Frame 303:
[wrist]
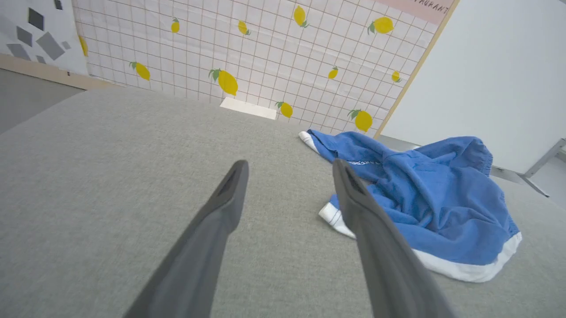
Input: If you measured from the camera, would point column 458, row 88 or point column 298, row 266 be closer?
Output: Point column 298, row 266
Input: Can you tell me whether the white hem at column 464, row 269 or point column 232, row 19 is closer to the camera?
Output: The white hem at column 464, row 269
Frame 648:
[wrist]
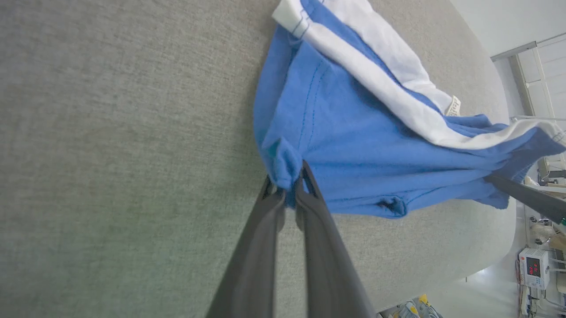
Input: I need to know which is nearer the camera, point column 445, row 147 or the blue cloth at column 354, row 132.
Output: The blue cloth at column 354, row 132
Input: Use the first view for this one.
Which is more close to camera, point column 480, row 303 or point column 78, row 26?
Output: Point column 480, row 303
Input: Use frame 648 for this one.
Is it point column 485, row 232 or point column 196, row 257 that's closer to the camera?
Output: Point column 196, row 257
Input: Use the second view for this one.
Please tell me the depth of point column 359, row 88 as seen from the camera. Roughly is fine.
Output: About 174 mm
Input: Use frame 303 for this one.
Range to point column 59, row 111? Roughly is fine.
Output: About 301 mm
